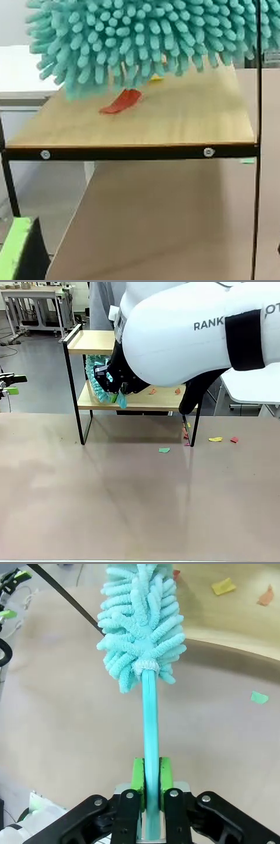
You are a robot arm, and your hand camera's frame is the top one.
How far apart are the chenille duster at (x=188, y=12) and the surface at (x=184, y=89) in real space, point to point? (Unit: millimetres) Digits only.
120

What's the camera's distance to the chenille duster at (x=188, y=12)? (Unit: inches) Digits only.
13.1

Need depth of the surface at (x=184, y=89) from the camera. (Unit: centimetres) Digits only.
44.3

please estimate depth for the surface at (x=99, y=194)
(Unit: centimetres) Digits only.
58.2

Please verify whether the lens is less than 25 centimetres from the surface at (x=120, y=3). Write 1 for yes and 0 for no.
0

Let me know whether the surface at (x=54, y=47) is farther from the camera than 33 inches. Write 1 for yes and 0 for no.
0

